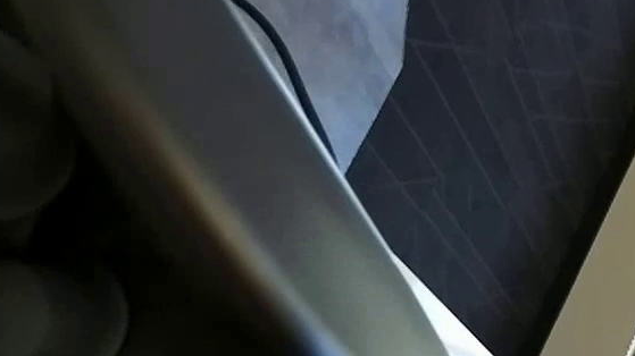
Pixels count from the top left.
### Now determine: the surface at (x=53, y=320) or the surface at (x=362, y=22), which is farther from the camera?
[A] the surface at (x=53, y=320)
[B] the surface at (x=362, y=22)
B

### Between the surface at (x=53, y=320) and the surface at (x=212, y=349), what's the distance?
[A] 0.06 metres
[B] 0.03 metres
A

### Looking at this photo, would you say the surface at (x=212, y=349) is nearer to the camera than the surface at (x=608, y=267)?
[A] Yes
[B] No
A

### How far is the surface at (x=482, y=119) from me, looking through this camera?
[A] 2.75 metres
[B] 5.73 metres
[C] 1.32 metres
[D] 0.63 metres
A

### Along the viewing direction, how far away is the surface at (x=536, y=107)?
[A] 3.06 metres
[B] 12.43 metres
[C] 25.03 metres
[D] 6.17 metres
A

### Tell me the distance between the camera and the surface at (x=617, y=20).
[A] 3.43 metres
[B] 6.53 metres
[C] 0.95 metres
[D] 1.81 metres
A

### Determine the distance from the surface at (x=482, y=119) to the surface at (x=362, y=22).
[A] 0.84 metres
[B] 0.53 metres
A

